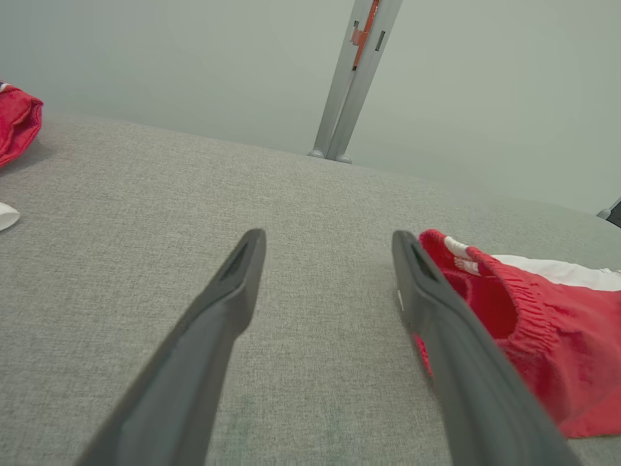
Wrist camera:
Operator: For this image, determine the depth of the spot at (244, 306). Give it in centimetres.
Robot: 8.2 centimeters
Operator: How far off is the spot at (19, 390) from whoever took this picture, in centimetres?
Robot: 14.7 centimeters
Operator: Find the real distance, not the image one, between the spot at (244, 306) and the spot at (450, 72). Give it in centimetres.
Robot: 70.6 centimeters
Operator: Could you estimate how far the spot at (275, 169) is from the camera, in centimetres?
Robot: 35.1 centimeters
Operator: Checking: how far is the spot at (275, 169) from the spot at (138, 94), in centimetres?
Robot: 40.8 centimeters
